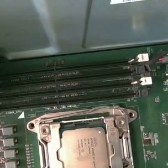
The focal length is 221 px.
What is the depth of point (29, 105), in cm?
20.4
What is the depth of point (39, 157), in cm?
20.4
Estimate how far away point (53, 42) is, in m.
0.175
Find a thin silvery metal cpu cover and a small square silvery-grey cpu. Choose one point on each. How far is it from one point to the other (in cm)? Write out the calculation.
Thin silvery metal cpu cover: at (121, 140), depth: about 19.7 cm
Small square silvery-grey cpu: at (85, 152), depth: about 19.5 cm
Offset across the image: about 3.3 cm
Depth offset = 19.7 - 19.5 = 0.2 cm
Distance = sqrt(offset across the image^2 + depth offset^2) = sqrt(3.3^2 + 0.2^2) = 3.3 cm
